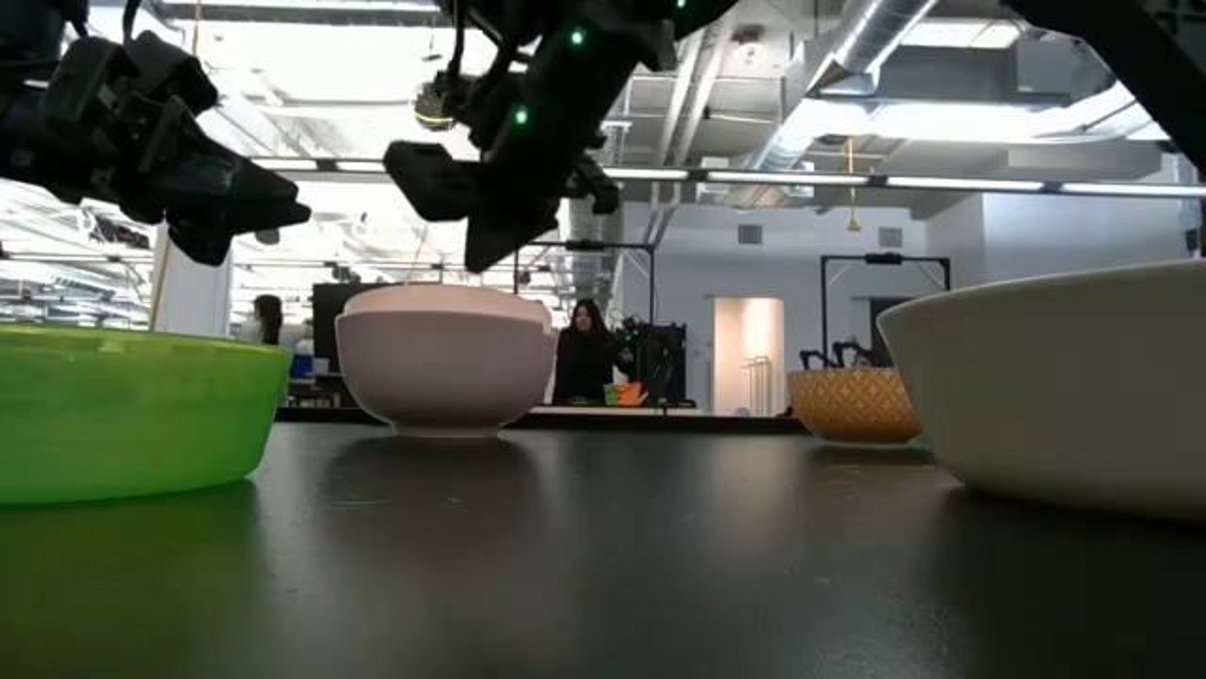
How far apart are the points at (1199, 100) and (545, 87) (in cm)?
39.2
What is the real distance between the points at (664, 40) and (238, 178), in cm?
27.3
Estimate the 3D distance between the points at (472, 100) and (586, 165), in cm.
10.1
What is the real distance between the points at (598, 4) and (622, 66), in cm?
3.5
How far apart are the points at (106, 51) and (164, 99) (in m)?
0.092
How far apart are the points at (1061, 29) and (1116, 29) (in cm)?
3.1
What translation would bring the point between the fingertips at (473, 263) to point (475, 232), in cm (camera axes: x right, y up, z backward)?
0.8, 1.8, 3.0
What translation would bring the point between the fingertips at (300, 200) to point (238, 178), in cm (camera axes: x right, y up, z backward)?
-2.4, 0.7, 3.0
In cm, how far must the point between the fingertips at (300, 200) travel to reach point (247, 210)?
4.0
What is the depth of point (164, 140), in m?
0.356
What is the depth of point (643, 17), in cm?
34.8
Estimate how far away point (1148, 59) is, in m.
0.377
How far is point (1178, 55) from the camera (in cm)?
36.2
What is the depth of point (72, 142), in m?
0.311
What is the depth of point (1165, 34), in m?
0.362
